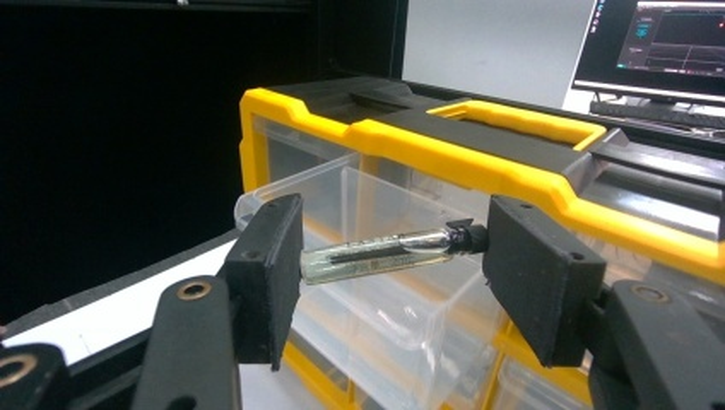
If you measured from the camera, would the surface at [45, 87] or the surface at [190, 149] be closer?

The surface at [45, 87].

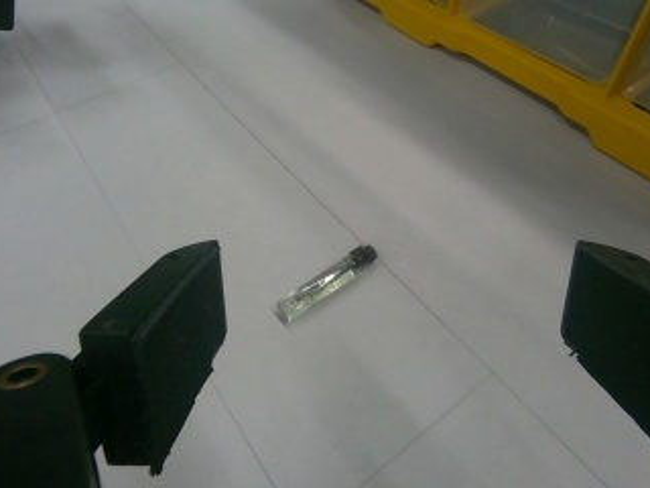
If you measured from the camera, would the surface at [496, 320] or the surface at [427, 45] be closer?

The surface at [496, 320].

